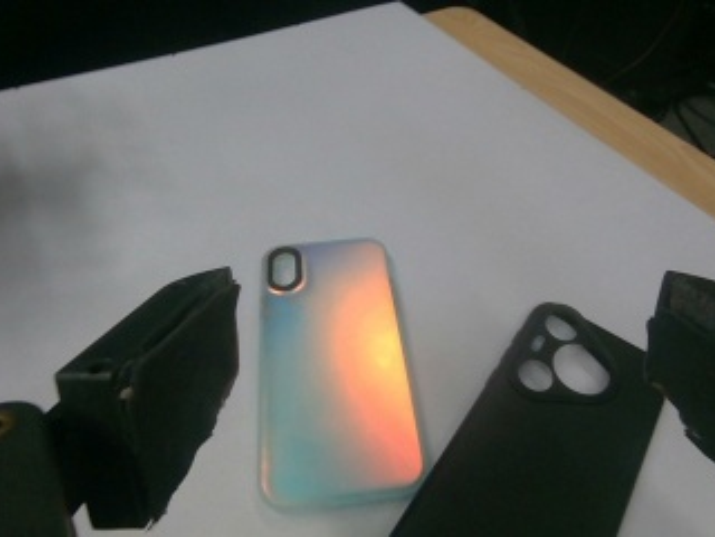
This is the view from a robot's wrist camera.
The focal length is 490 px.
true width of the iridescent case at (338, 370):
2.9 inches.
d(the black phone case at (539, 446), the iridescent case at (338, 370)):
4.0 inches.
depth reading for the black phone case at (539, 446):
8.7 inches.
